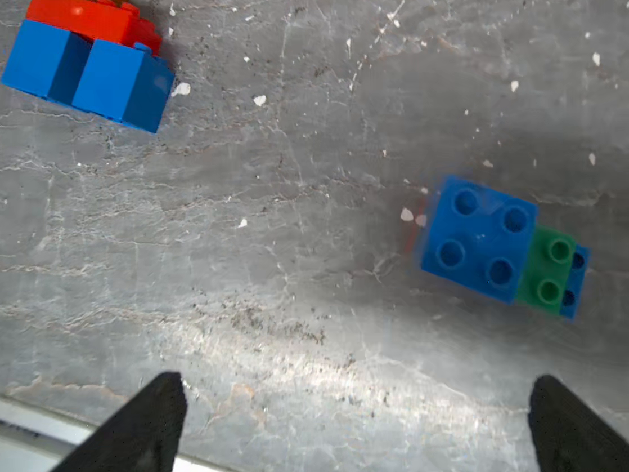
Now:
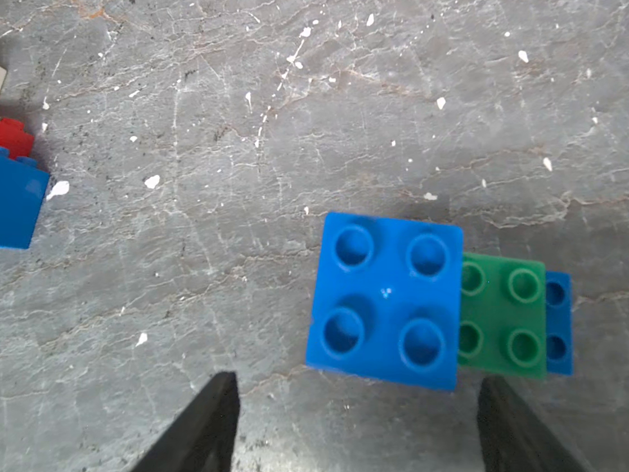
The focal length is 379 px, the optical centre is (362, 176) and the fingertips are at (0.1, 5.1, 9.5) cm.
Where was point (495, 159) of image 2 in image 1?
[550, 145]
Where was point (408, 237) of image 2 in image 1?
[503, 204]
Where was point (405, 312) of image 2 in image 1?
[493, 251]
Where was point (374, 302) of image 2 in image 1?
[472, 240]
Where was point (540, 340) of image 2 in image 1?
[561, 290]
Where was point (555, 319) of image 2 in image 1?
[572, 279]
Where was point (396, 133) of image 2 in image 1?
[470, 104]
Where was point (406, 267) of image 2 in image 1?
[498, 223]
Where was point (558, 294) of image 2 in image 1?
[579, 262]
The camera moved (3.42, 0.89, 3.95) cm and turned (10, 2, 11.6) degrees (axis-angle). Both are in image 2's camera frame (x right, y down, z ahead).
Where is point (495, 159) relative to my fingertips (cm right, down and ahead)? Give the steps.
Same point in image 1: (550, 145)
Lens distortion: small
With the camera's turn undone = (550, 145) rotated by (-10, -2, -11.6) degrees = (529, 176)
Shift in x = 529 - 495 = 34 px
Pixels from centre = 529 - 362 = 167 px
Depth = (focal length · move right - pixels from centre · move ahead) / shift = (379 · 3.42 - 167 · 3.95) / 34 = (1296.18 - 659.65) / 34 = 636.53 / 34 = 18.7 cm
Right of the camera = (x - centre x) · depth / focal length = (495 - 362) · 18.7 / 379 = 6.6 cm
Down from the camera = (y - centre y) · depth / focal length = (159 - 176) · 18.7 / 379 = -0.8 cm
Offset = (right, down, depth) - fingertips = (6.6, -0.8, 18.7) - (0.1, 5.1, 9.5) = (6.5, -5.9, 9.2) cm
Between the fingers? no
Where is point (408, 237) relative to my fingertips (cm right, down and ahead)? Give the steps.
Same point in image 1: (503, 204)
Lens distortion: small
With the camera's turn undone = (503, 204) rotated by (-10, -2, -11.6) degrees = (501, 243)
Shift in x = 501 - 408 = 93 px
Pixels from centre = 501 - 362 = 139 px
Depth = (focal length · move right - pixels from centre · move ahead) / shift = (379 · 3.42 - 139 · 3.95) / 93 = (1296.18 - 549.05) / 93 = 747.13 / 93 = 8.0 cm
Right of the camera = (x - centre x) · depth / focal length = (408 - 362) · 8.0 / 379 = 1.0 cm
Down from the camera = (y - centre y) · depth / focal length = (237 - 176) · 8.0 / 379 = 1.3 cm
Offset = (right, down, depth) - fingertips = (1.0, 1.3, 8.0) - (0.1, 5.1, 9.5) = (0.9, -3.8, -1.5) cm
Between the fingers? no
